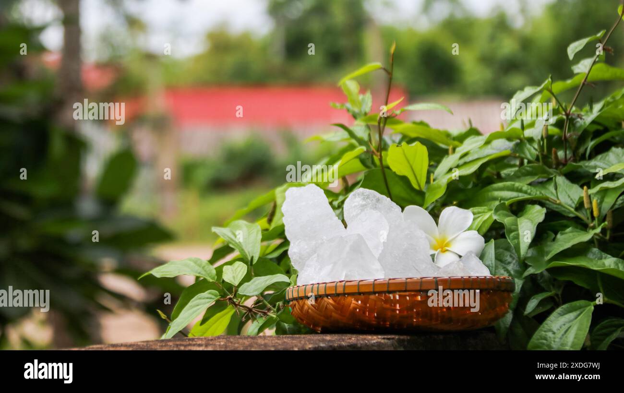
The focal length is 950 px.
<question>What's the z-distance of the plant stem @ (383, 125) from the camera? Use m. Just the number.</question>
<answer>1.086</answer>
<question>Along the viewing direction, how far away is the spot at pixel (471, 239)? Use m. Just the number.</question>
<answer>0.986</answer>
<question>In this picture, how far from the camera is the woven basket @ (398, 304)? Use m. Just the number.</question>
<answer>0.881</answer>
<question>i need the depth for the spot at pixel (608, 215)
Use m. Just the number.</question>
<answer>0.998</answer>
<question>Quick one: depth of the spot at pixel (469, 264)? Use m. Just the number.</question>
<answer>0.941</answer>
